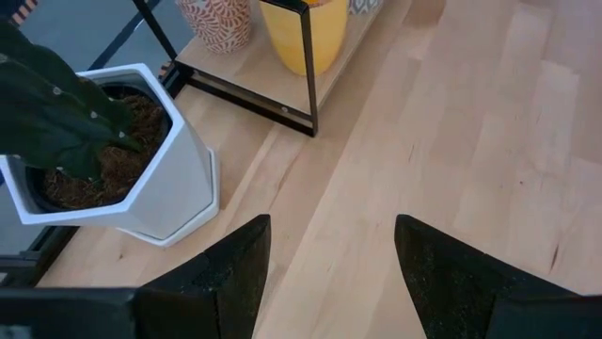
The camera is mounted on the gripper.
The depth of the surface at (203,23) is 336 mm.
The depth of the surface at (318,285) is 308 mm.
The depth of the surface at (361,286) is 304 mm.
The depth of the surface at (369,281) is 306 mm.
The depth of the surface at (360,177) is 351 mm.
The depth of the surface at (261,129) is 388 mm.
